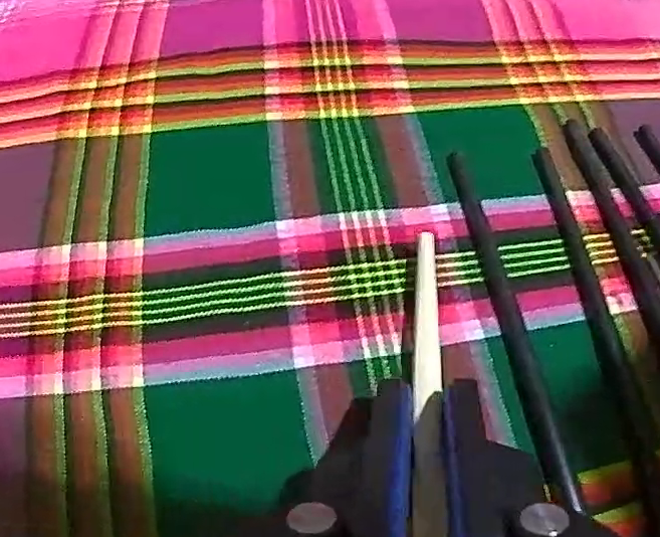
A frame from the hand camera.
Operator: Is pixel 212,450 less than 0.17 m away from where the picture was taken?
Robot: yes
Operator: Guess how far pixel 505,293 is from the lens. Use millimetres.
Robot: I'd estimate 146 mm.
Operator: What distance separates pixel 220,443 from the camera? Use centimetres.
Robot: About 12.7 cm from the camera.
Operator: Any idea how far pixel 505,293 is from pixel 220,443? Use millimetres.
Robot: Estimated: 76 mm.
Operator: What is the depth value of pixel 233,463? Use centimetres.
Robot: Maybe 12.5 cm.
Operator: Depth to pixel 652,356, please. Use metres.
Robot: Around 0.141 m.
